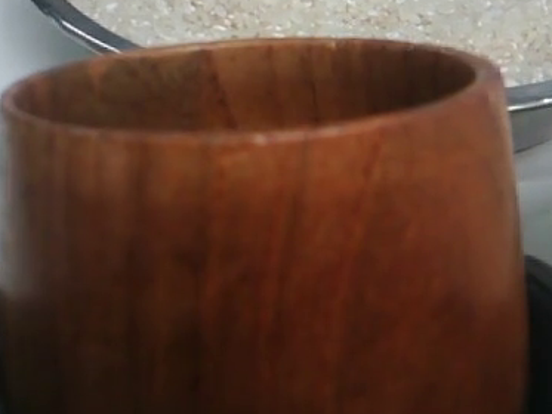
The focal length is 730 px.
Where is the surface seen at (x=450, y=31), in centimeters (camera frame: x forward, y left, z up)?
(20.0, -4.8, 4.8)

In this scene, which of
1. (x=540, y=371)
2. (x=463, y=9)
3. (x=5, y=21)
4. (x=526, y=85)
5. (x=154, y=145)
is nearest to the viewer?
(x=154, y=145)

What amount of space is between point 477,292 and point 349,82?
0.052m

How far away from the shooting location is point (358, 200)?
0.070 metres

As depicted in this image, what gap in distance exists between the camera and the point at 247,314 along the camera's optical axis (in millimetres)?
70

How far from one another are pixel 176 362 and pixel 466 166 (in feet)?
0.119

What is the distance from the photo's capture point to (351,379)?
0.242ft

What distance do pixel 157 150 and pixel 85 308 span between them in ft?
0.063

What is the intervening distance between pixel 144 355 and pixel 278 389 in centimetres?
1.4

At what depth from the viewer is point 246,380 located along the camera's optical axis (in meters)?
0.072

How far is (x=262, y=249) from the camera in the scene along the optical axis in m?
0.069

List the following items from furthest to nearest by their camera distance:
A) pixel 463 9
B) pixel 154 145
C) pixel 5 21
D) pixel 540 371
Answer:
1. pixel 5 21
2. pixel 463 9
3. pixel 540 371
4. pixel 154 145

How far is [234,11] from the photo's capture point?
203mm

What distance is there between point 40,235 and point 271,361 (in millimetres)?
28

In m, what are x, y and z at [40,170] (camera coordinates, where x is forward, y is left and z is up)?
(0.075, 0.024, 0.004)

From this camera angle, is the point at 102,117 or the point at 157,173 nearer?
the point at 157,173

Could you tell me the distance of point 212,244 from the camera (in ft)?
0.226

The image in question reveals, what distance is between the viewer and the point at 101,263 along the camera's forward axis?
0.238 ft

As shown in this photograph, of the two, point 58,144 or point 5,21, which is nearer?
point 58,144

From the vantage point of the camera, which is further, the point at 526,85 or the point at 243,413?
the point at 526,85

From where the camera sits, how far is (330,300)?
0.072 meters

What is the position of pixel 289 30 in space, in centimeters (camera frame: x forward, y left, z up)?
(19.9, -0.4, 4.9)
